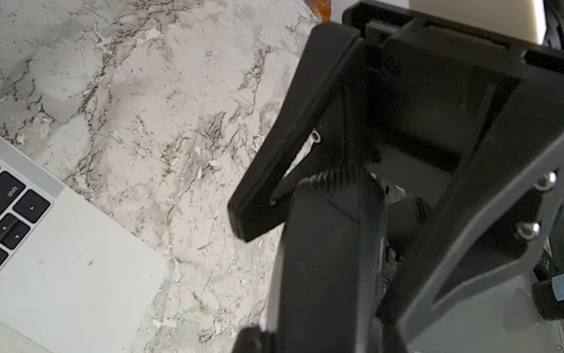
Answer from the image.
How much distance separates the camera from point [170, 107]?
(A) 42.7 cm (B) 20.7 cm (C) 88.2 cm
A

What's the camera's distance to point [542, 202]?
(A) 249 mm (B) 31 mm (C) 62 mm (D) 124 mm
D

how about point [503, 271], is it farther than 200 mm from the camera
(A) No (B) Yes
A

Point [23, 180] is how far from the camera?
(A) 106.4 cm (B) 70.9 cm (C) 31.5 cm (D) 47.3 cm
C

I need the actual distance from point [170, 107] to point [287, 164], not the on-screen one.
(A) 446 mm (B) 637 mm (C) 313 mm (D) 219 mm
C

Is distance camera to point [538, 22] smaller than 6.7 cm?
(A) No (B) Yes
A

